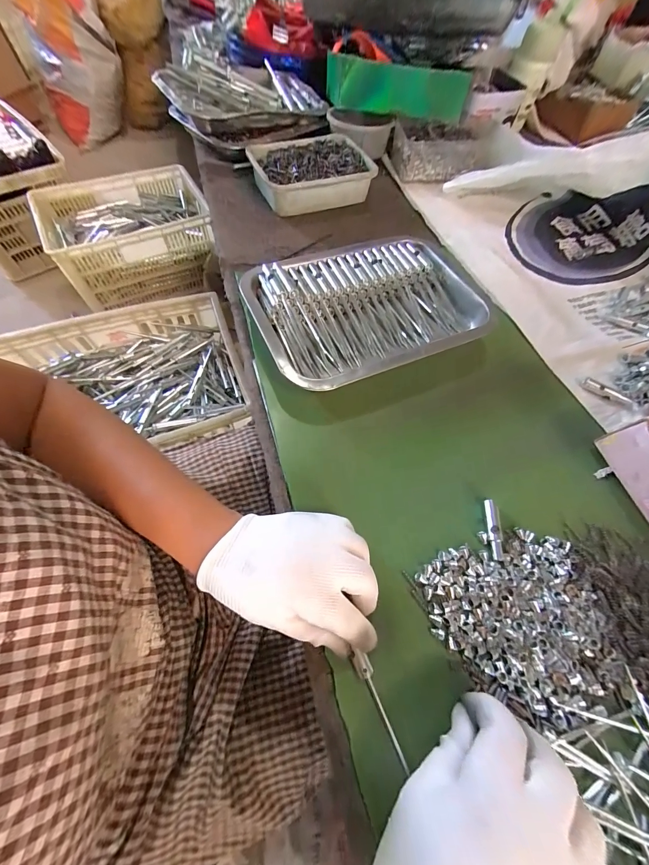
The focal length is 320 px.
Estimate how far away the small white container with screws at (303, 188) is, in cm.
49.3
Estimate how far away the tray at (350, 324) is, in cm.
36.9
